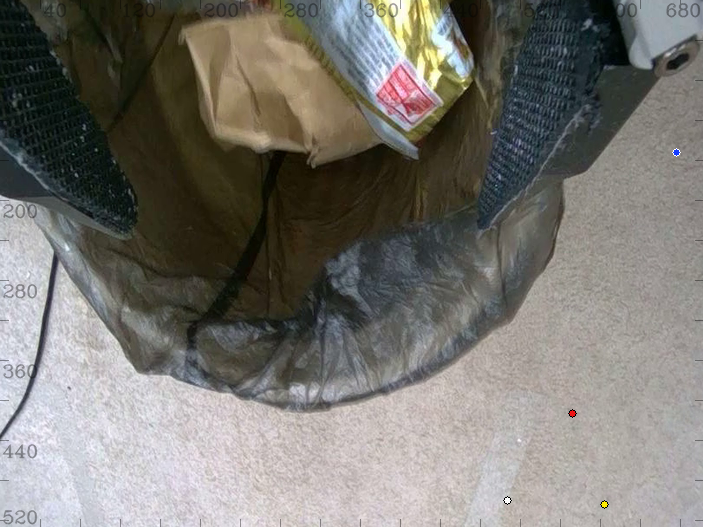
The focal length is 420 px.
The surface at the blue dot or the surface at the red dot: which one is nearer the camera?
the surface at the blue dot

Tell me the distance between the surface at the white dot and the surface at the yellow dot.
roughly 0.12 m

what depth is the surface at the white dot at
roughly 0.61 m

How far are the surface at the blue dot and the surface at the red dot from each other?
roughly 0.25 m

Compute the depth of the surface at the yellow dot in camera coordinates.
roughly 0.57 m

